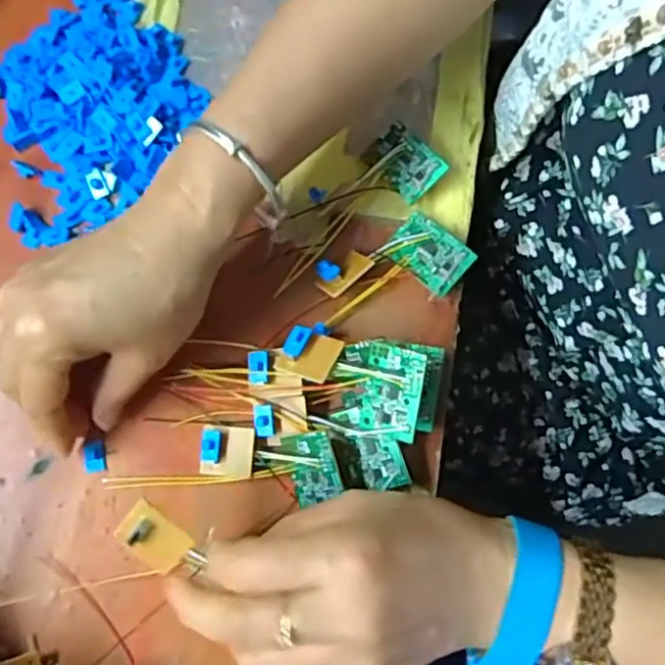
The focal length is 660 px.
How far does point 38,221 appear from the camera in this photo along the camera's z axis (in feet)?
1.213

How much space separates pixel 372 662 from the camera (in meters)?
0.244

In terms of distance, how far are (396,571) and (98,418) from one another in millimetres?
167

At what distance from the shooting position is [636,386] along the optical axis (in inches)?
14.33

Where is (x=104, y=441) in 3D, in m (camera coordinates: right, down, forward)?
(-0.118, 0.057, 0.342)

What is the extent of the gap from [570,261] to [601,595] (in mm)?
181

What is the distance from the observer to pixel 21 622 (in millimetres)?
322

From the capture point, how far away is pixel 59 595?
0.324 m

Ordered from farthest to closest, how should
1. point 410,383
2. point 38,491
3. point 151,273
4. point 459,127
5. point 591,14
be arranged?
1. point 459,127
2. point 38,491
3. point 410,383
4. point 151,273
5. point 591,14

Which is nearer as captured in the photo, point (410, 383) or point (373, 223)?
point (410, 383)

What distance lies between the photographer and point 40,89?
382mm

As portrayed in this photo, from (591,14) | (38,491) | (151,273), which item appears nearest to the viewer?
(591,14)

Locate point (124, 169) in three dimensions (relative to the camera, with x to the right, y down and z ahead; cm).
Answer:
(-11.7, -9.2, 37.0)

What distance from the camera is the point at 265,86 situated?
0.952 ft

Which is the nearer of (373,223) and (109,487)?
(109,487)

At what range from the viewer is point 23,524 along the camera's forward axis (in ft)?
1.101

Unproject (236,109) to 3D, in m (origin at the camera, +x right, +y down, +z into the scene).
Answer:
(-0.041, -0.096, 0.285)

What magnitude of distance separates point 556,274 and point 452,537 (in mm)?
188

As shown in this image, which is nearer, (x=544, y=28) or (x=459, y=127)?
(x=544, y=28)

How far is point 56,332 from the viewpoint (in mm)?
268

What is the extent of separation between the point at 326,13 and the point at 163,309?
0.151m

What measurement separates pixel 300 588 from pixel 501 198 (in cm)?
26.8

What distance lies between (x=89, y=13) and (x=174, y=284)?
0.747ft
